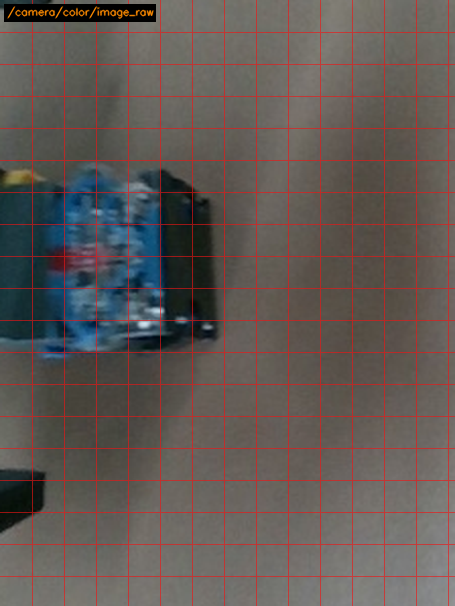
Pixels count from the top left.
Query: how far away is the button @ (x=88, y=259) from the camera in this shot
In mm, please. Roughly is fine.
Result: approximately 155 millimeters
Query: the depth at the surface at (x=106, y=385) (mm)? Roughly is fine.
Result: approximately 183 millimeters
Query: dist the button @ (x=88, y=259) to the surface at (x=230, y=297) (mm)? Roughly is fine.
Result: approximately 34 millimeters
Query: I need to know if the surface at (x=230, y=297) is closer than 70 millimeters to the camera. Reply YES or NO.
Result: NO
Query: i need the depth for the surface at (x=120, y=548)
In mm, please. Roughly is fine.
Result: approximately 178 millimeters
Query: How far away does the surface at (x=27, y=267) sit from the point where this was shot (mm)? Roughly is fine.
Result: approximately 159 millimeters
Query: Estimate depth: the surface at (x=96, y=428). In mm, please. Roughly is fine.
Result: approximately 183 millimeters
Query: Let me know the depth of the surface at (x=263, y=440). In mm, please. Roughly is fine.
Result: approximately 168 millimeters
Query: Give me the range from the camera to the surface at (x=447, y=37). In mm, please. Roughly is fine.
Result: approximately 160 millimeters
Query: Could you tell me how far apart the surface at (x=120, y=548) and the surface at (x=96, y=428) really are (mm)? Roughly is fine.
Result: approximately 27 millimeters
